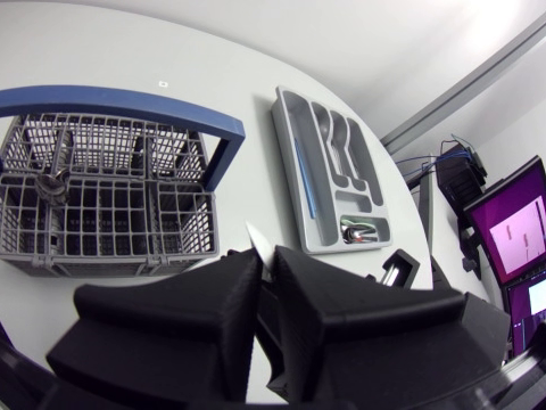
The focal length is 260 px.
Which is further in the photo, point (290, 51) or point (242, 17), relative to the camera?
point (290, 51)

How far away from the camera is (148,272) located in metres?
0.266

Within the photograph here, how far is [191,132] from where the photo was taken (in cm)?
26.6

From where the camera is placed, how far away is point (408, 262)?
150 mm

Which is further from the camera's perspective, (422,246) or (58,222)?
(422,246)

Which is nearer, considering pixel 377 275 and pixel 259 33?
pixel 377 275

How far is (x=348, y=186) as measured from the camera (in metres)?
0.525

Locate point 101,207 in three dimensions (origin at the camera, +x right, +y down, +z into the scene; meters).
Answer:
(-0.142, 0.005, 0.181)

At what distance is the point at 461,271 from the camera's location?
35.20 inches

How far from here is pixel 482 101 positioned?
1021mm

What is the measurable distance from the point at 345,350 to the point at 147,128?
26.7cm

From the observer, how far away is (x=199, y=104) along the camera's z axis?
17.67 inches

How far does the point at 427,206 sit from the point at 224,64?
984 mm

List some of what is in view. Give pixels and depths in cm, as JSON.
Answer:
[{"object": "drawer organizer", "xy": [328, 171], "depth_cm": 49.9}]

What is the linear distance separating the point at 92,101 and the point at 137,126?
0.436 ft

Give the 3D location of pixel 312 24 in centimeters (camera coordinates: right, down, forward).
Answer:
(11.7, -51.9, 60.9)

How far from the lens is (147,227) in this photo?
0.201 metres

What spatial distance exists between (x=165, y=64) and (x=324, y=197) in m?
0.425
